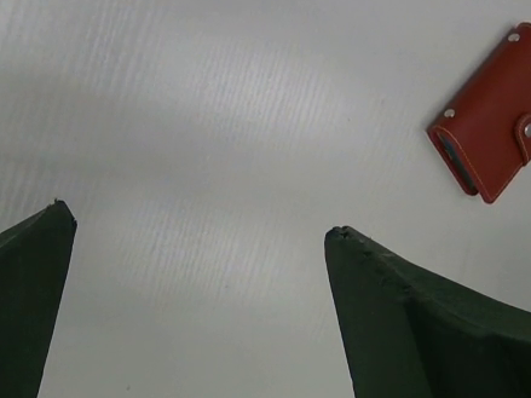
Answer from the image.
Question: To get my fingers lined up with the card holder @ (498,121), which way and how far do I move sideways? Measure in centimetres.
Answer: Approximately 19.8 centimetres to the right.

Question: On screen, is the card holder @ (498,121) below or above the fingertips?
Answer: The card holder @ (498,121) appears above the fingertips in the photo.

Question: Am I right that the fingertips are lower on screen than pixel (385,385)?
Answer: No.

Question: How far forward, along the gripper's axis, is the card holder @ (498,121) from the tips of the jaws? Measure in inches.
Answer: 5.9 inches ahead.

